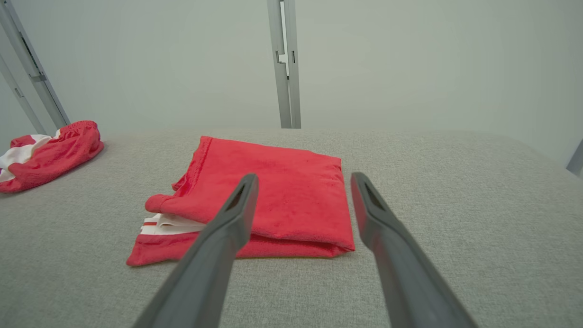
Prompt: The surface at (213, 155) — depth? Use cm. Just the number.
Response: 32.6

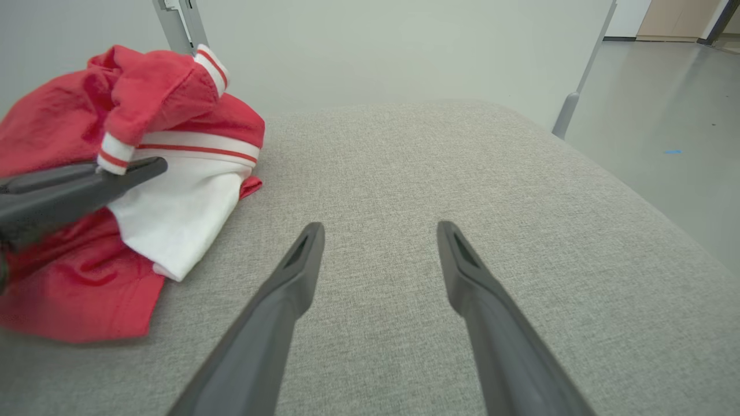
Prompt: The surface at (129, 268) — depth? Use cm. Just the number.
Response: 17.4

